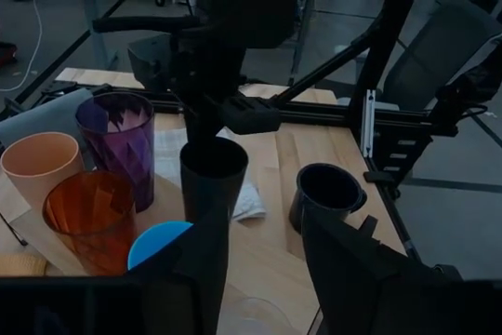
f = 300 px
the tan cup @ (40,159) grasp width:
8 cm.
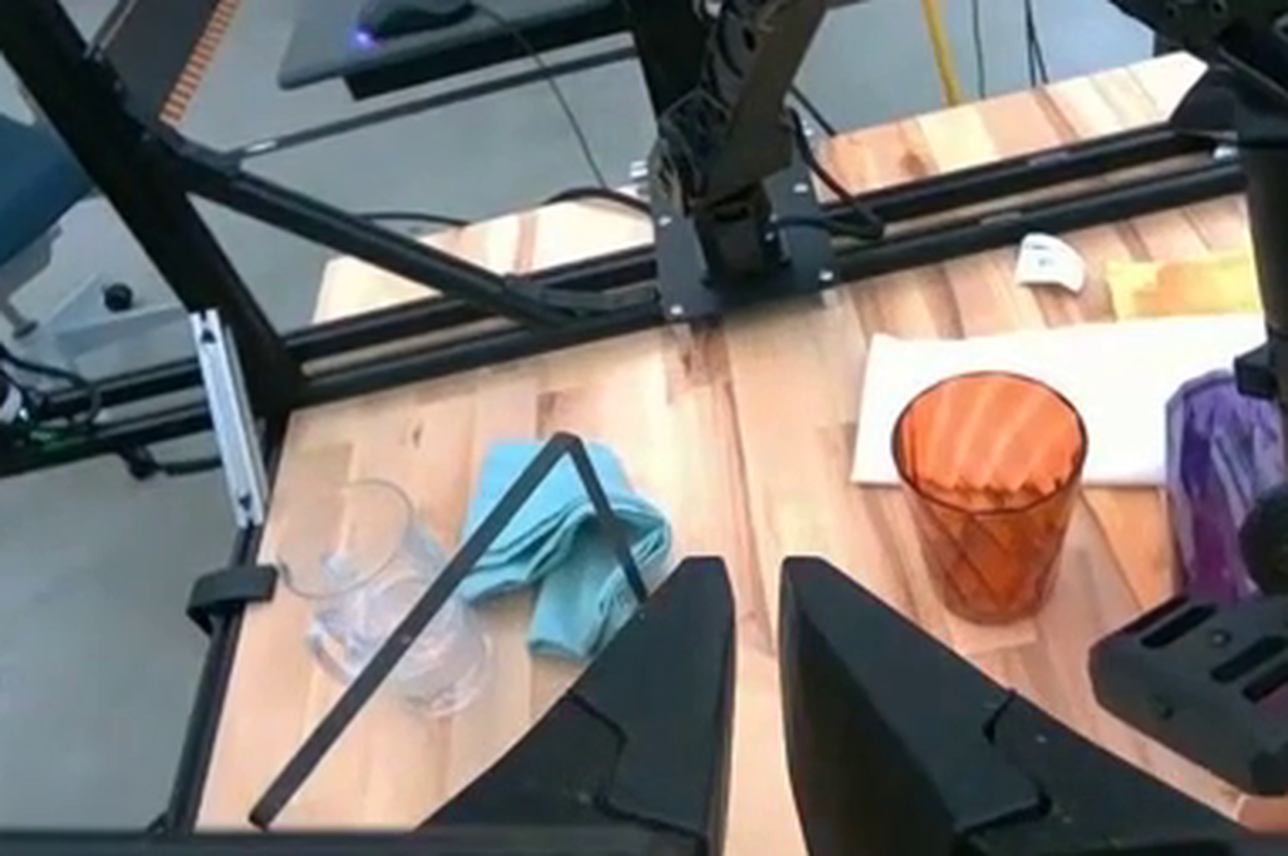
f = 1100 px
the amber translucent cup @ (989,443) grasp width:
8 cm.
